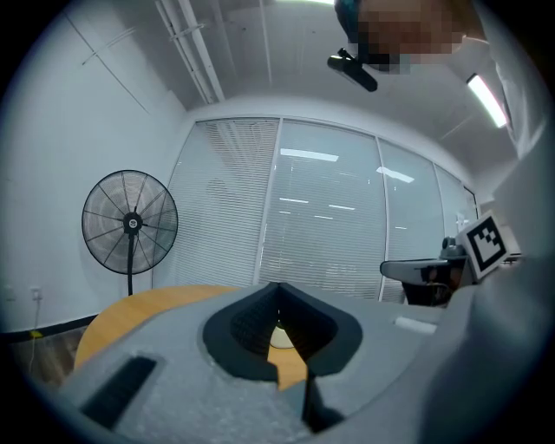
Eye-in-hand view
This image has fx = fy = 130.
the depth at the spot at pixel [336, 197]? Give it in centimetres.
108.5 cm.
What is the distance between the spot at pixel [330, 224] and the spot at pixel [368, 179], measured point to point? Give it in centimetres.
63.1 cm.
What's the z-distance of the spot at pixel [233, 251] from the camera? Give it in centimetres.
101.8 cm.
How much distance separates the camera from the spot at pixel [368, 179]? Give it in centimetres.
111.6 cm.
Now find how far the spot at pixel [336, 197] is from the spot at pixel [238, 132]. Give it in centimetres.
121.7 cm.
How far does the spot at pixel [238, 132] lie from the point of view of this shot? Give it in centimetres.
124.5 cm.
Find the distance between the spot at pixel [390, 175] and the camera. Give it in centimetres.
112.4 cm.
